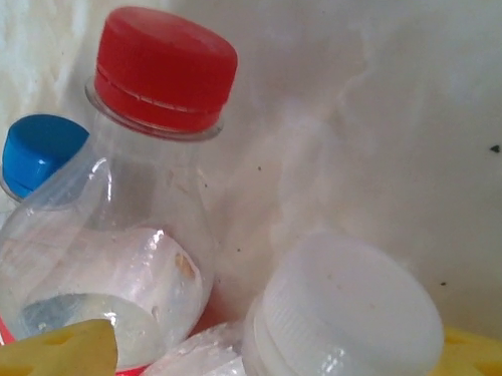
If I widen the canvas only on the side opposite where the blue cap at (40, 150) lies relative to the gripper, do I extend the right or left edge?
Right
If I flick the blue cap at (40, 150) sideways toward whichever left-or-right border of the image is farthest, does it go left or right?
Right
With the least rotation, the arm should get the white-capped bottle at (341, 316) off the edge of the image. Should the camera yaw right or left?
Left
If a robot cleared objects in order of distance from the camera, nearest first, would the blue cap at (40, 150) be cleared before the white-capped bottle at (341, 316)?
No
